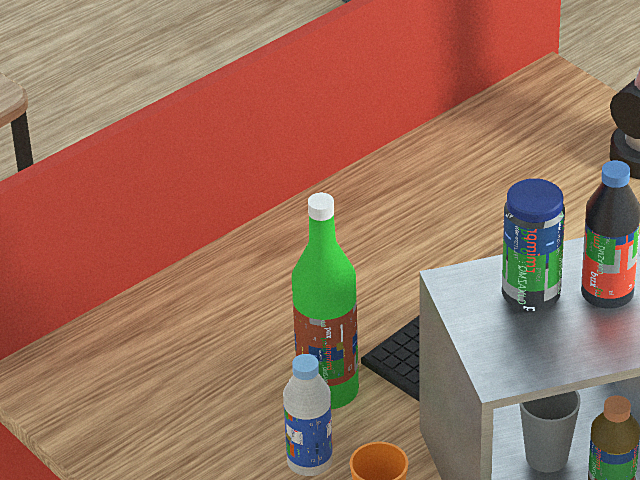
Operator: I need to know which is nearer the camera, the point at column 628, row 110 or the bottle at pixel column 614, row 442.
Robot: bottle at pixel column 614, row 442
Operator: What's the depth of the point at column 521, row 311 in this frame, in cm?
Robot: 257
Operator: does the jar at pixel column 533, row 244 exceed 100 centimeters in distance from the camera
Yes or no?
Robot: Yes
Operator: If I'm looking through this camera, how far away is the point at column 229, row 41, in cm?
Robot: 467
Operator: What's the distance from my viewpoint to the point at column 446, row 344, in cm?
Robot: 257
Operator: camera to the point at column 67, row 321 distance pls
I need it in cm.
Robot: 296
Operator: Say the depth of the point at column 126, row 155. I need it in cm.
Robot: 287
